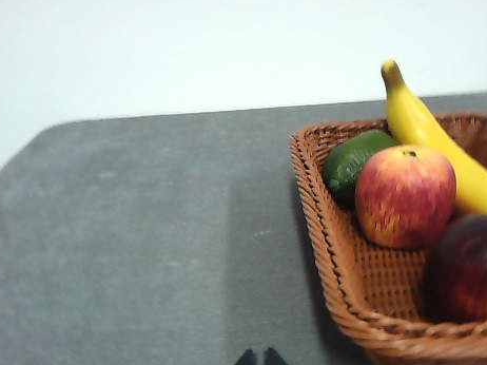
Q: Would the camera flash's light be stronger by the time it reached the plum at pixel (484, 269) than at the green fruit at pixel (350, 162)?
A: Yes
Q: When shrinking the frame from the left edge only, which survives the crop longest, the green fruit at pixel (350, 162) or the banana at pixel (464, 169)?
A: The banana
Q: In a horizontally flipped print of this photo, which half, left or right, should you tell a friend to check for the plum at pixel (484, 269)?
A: Left
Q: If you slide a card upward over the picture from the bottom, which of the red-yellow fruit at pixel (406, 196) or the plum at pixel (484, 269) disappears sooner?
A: The plum
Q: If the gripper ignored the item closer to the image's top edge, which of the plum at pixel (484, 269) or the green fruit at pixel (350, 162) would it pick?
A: The plum
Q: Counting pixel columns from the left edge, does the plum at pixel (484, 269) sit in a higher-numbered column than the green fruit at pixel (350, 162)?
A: Yes
